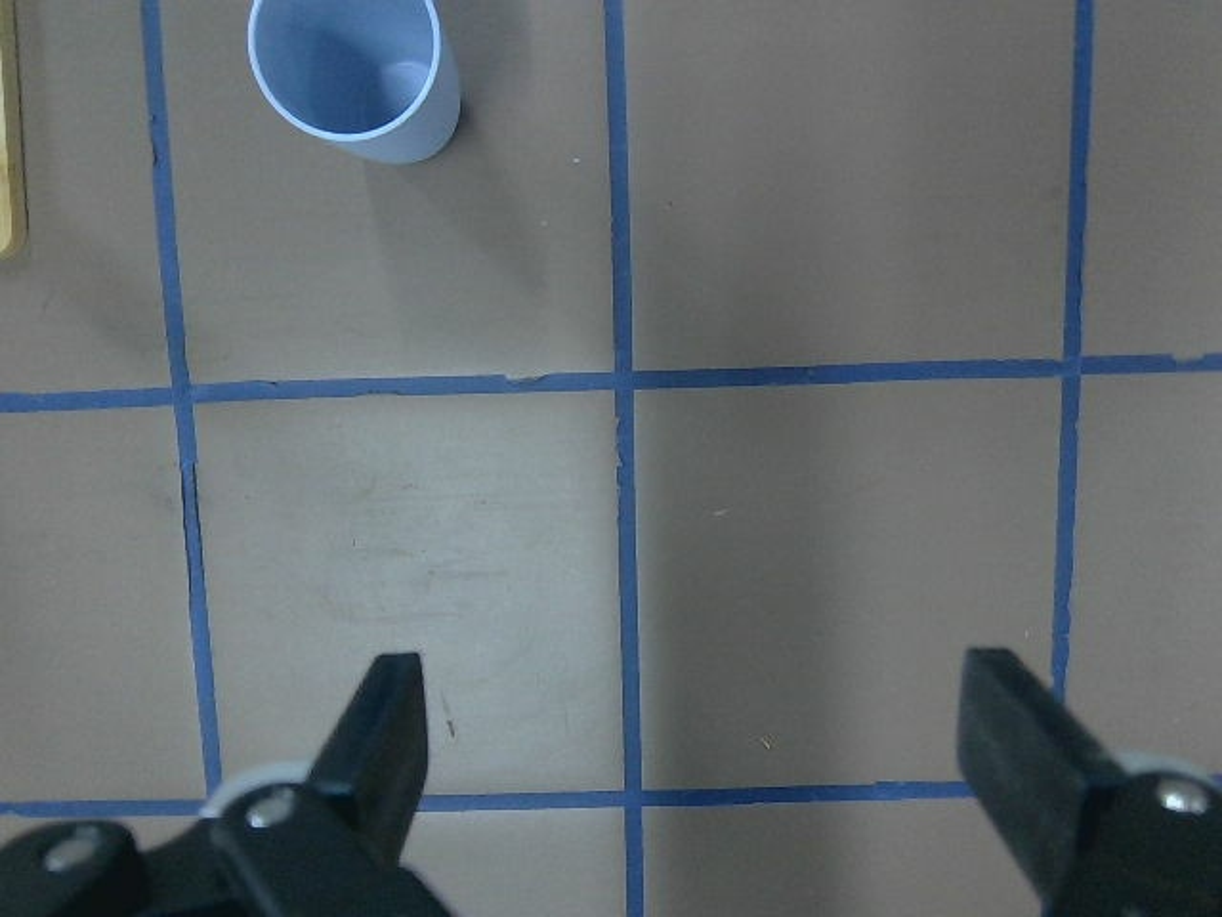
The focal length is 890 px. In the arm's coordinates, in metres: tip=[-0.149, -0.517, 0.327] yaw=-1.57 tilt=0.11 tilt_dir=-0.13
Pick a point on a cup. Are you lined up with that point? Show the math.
Cup: pixel (358, 71)
Spot straight below the gripper: (654, 468)
Gap right in the picture ~ -0.147 m
Gap up in the picture ~ 0.206 m
Picture right, in the arm's axes = (cos(yaw), sin(yaw)) = (cos(-1.57), sin(-1.57)) = (0.001, -1.000)
Picture up, in the arm's axes = (-sin(yaw), cos(yaw)) = (1.000, 0.001)
Move = gap right * picture right + gap up * picture up = -0.147 * (0.001, -1.000) + 0.206 * (1.000, 0.001) = (0.206, 0.147) m
Goal = tip + move = (-0.149, -0.517) + (0.206, 0.147) = (0.057, -0.370) m
Length of the move = sqrt(0.206**2 + 0.147**2) = 0.253 m
Lined up (within 0.02 m)? 0.253 >= 0.02, so no
